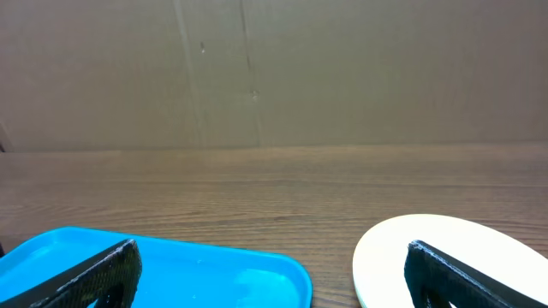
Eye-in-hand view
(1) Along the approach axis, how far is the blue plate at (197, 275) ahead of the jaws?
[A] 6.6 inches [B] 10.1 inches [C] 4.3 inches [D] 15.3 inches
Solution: A
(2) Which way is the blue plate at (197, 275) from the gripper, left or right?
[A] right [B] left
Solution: B
